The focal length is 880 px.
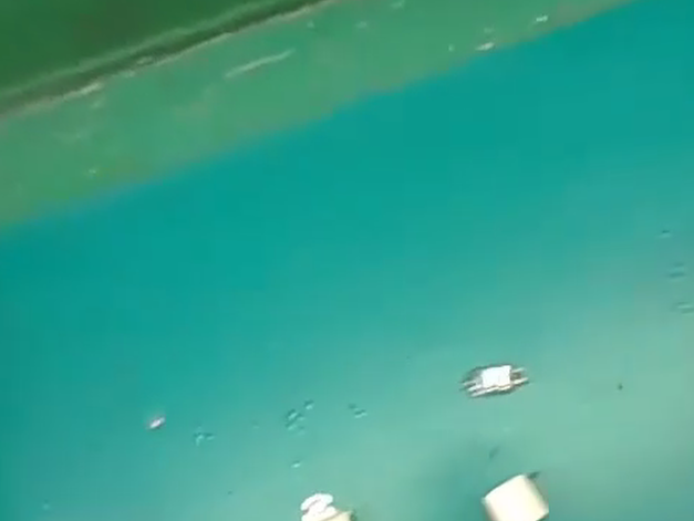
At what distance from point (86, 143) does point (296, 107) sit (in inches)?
3.46

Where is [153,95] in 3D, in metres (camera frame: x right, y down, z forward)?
(-0.079, -0.068, 0.406)

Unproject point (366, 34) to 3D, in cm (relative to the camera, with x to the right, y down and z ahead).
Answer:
(1.1, -9.5, 39.8)

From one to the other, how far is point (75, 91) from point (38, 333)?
0.104 m

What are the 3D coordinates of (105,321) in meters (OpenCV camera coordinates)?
(-0.103, 0.028, 0.407)

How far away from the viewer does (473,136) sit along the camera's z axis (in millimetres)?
403

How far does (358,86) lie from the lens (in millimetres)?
399

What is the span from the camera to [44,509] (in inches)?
15.99

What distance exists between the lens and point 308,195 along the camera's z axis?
0.407 metres

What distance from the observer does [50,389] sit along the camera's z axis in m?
0.404

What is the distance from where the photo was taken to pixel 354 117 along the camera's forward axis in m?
0.400

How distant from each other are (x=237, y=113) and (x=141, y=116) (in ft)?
0.132

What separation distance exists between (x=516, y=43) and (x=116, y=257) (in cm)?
19.5

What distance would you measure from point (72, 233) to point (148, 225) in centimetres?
3.0

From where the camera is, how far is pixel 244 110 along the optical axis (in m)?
0.400

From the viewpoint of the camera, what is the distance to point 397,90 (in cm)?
40.0

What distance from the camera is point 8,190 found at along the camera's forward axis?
40.0cm

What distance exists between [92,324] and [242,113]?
112mm
